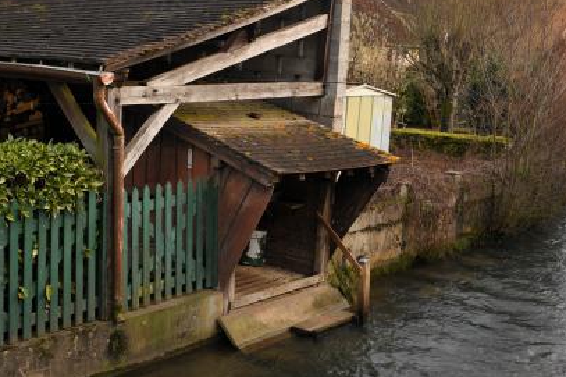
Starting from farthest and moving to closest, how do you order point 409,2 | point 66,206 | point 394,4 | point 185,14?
point 394,4, point 409,2, point 185,14, point 66,206

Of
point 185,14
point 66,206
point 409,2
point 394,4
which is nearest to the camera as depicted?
point 66,206

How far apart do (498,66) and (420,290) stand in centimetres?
836

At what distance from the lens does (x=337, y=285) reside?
12.6m

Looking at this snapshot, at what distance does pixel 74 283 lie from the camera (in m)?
9.03

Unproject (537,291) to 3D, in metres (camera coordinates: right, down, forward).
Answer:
(4.15, 1.68, 14.15)

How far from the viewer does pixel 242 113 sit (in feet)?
38.0

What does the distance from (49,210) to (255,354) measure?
10.6 feet

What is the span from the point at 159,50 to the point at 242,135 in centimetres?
198

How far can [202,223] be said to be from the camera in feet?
33.7

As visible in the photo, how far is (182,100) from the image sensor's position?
9581 mm

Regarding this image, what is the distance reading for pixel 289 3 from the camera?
34.7ft

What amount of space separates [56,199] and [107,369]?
1932 mm

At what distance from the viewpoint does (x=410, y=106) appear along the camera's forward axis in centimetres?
2487

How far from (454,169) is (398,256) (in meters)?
4.15

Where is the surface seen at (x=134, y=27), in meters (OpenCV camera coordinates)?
(-1.70, -1.84, 9.81)

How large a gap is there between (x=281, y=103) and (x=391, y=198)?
3423mm

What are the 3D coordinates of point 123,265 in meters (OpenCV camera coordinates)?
(-1.69, 0.81, 9.12)

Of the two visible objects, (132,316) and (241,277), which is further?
(241,277)

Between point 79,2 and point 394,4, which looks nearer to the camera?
point 79,2

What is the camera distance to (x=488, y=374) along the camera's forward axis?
10.3m

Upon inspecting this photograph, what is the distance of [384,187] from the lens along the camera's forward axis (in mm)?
15345

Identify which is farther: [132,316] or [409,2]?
[409,2]
